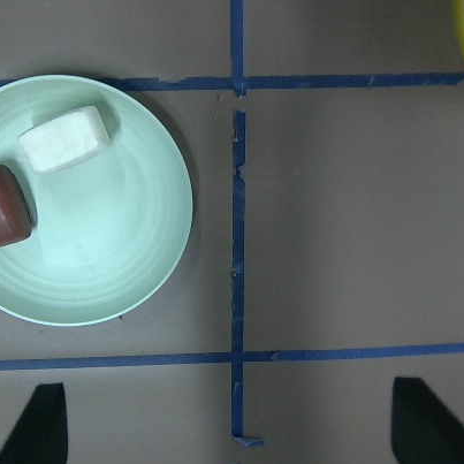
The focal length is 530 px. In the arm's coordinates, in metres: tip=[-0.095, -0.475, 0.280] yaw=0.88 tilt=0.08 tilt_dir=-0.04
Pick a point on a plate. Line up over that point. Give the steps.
Plate: pixel (109, 214)
Spot straight below the gripper: (185, 219)
Error right in the image ≈ -0.062 m
Error up in the image ≈ 0.002 m
Image right, in the arm's axes = (cos(yaw), sin(yaw)) = (cos(0.88), sin(0.88)) = (0.637, 0.771)
Image up, in the arm's axes = (-sin(yaw), cos(yaw)) = (-0.771, 0.637)
Move = error right × image right + error up × image up = -0.062 × (0.637, 0.771) + 0.002 × (-0.771, 0.637) = (-0.041, -0.047) m
New position = tip + move = (-0.095, -0.475) + (-0.041, -0.047) = (-0.136, -0.522) m
Length of the move = √((-0.041)² + (-0.047)²) = 0.062 m
Lined up to begin with (within 0.02 m)? 0.062 ≥ 0.02, so no
